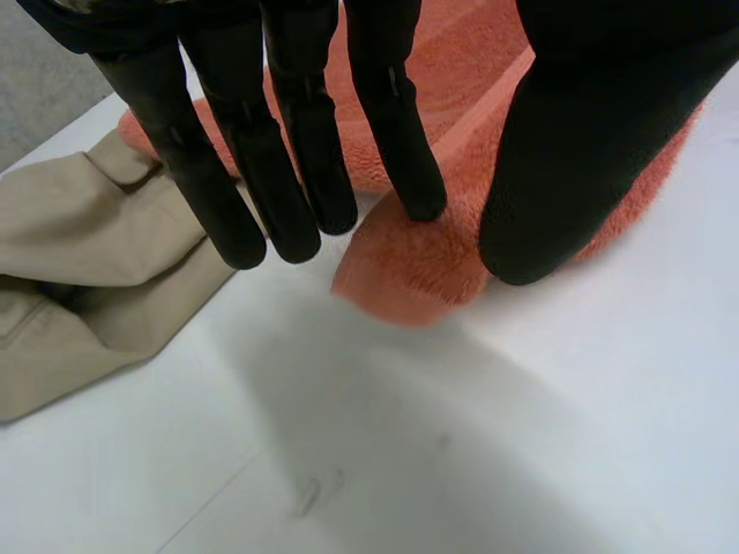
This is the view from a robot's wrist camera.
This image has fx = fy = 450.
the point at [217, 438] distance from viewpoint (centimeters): 19.5
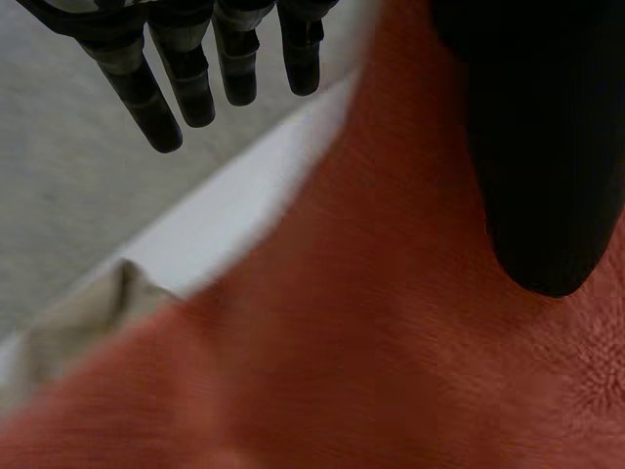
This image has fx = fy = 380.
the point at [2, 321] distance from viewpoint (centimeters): 46.6
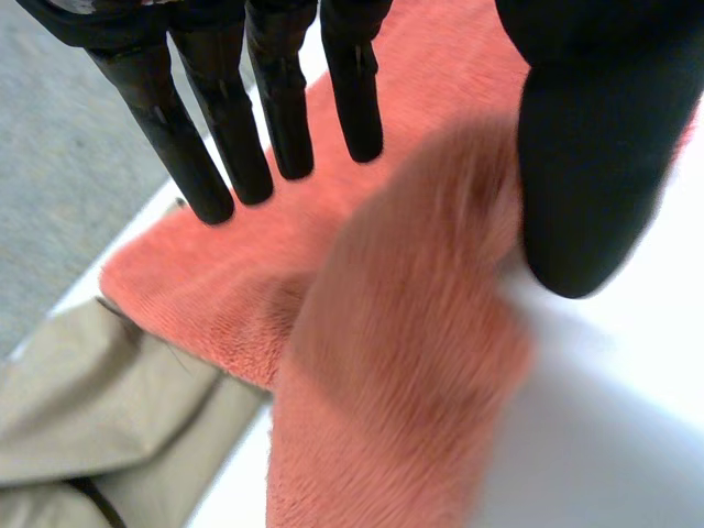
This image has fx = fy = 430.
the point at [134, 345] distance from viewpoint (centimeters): 25.8
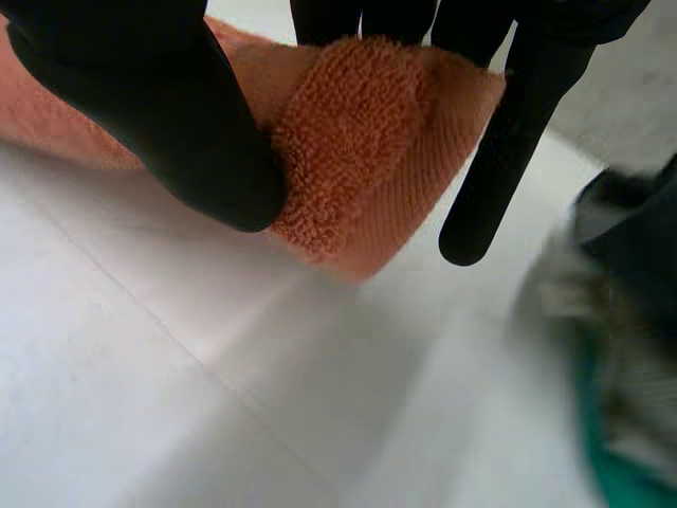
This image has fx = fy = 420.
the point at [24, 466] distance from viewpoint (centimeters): 15.2
